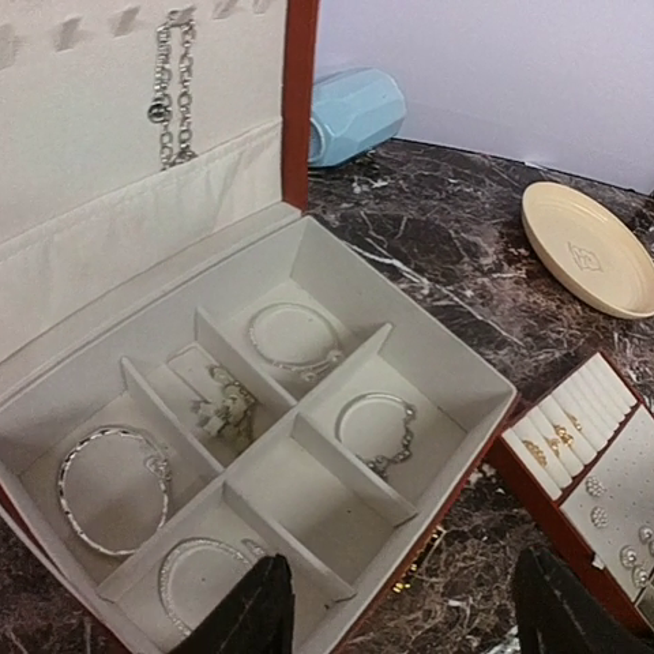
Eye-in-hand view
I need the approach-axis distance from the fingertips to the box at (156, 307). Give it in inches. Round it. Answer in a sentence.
In the gripper's forward direction, the gap from the tips to the box at (156, 307) measures 5 inches.

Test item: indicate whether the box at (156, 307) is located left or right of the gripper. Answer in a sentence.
Compared with the jaws, the box at (156, 307) is off to the left.

